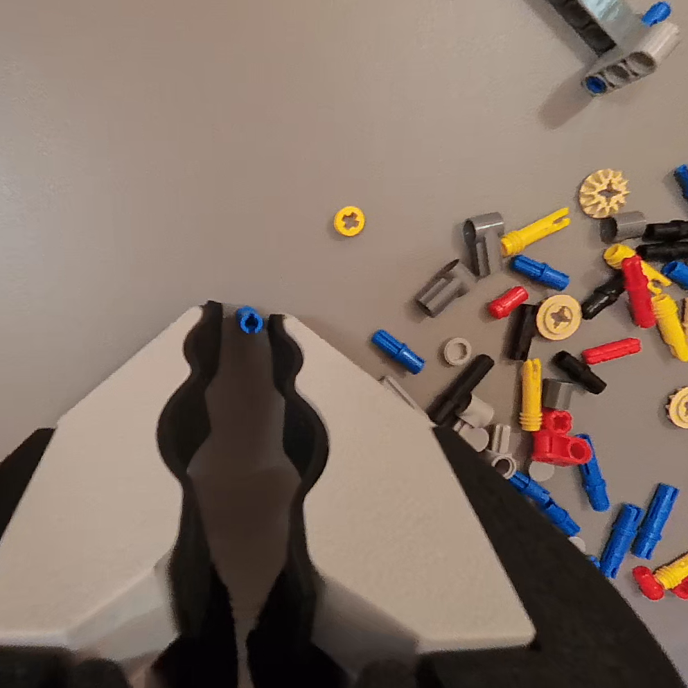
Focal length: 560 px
In this photo, of the point at [134, 652] and the small blue pin at pixel [247, 321], the one closer to the camera is the point at [134, 652].
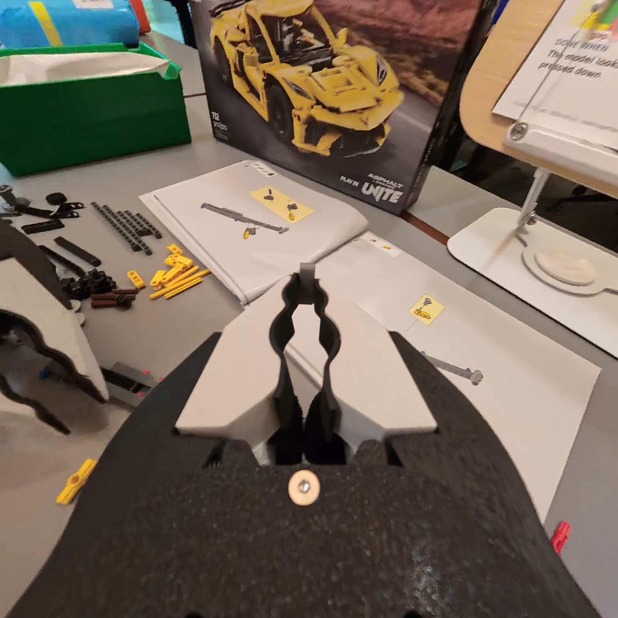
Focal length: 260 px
In this photo, of the assembly at pixel [130, 378] and the paper stand at pixel [535, 267], the one closer to the camera is the assembly.
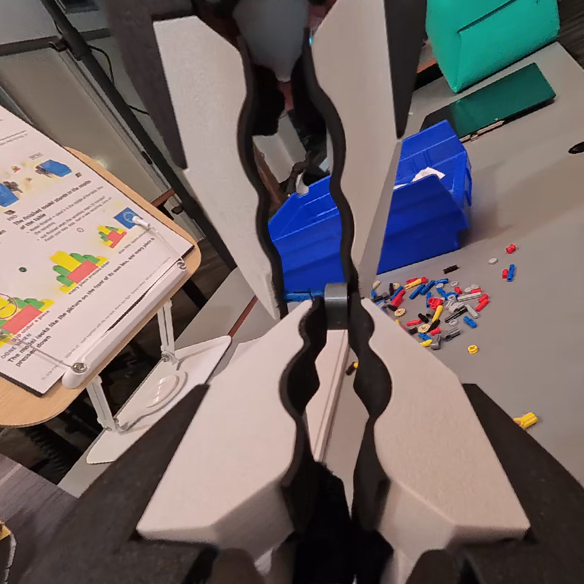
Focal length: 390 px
In this photo, of the blue bin at pixel [418, 218] and the grey table at pixel [552, 389], the one closer to the camera is the grey table.
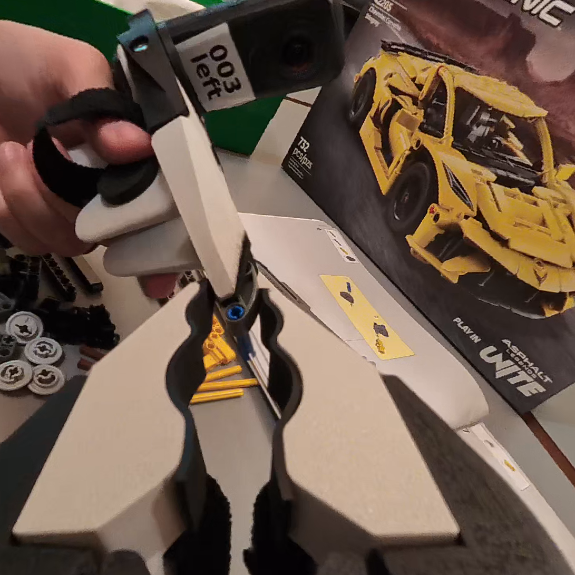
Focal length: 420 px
In this photo, of the point at [22, 12] and the blue pin at pixel [234, 312], the one closer to the camera is the blue pin at pixel [234, 312].
